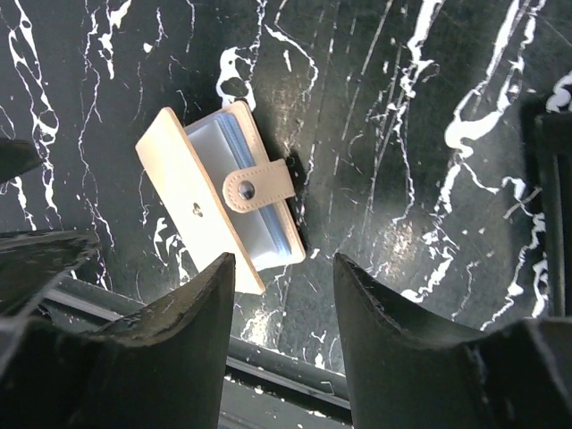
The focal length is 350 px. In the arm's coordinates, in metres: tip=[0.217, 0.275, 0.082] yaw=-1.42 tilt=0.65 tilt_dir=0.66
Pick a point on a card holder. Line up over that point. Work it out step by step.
Card holder: at (233, 206)
Spot straight below the gripper: (327, 216)
Offset right in the picture ≈ -0.036 m
Offset up in the picture ≈ 0.018 m
Picture right, in the arm's axes = (cos(yaw), sin(yaw)) = (cos(-1.42), sin(-1.42)) = (0.150, -0.989)
Picture up, in the arm's axes = (-sin(yaw), cos(yaw)) = (0.989, 0.150)
Move = offset right × picture right + offset up × picture up = -0.036 × (0.150, -0.989) + 0.018 × (0.989, 0.150) = (0.012, 0.038) m
New position = tip + move = (0.217, 0.275) + (0.012, 0.038) = (0.229, 0.313) m
Length of the move = √(0.012² + 0.038²) = 0.040 m
Lined up before the move (within 0.02 m)? 0.040 ≥ 0.02, so no
